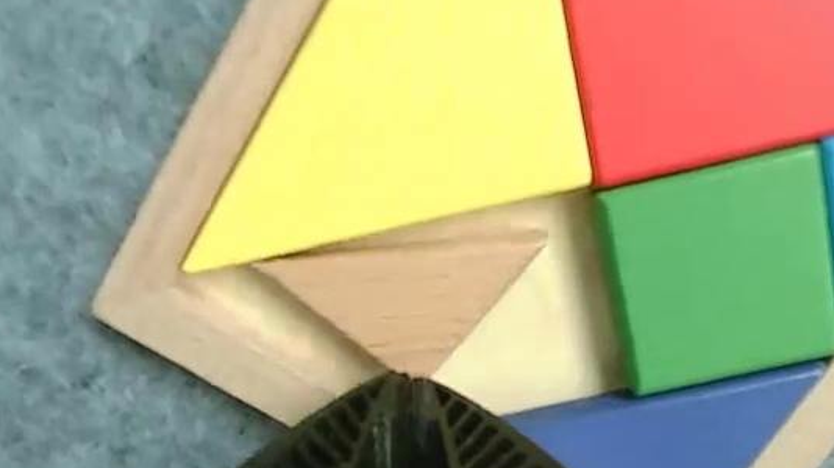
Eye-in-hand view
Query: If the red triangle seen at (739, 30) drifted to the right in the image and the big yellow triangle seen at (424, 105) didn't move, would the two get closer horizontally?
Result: no
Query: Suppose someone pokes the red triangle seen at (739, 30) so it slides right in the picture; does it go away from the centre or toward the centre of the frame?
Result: away from the centre
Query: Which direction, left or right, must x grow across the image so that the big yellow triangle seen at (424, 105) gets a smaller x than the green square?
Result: right
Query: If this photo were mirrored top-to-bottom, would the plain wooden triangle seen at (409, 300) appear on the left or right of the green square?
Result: left
